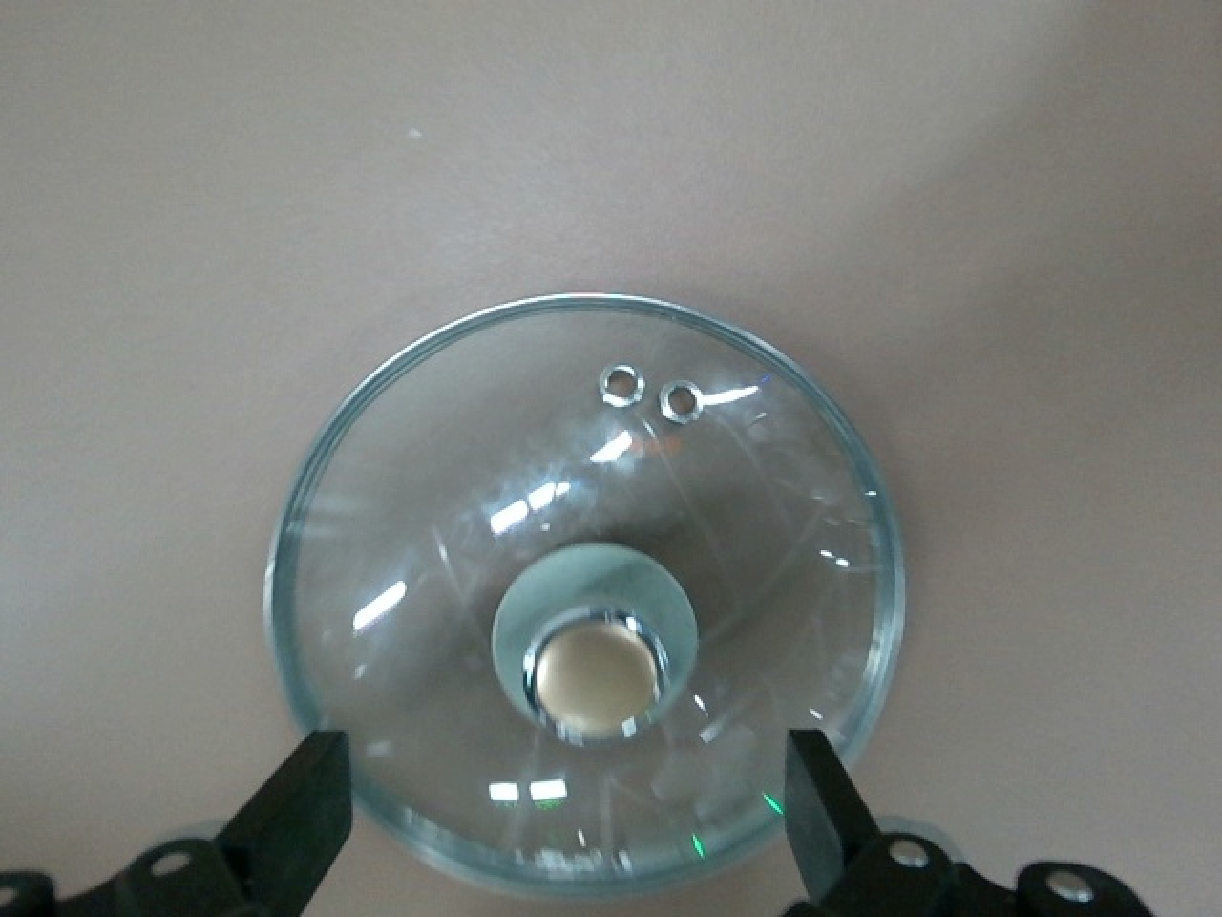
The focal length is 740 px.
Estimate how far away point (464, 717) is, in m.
0.287
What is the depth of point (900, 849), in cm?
10.4
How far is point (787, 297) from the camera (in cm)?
26.9
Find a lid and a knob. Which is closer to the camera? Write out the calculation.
Lid: pixel (442, 537), depth: about 27.5 cm
Knob: pixel (596, 677), depth: about 23.3 cm
Compare the depths: 23.3 < 27.5
Closer: knob
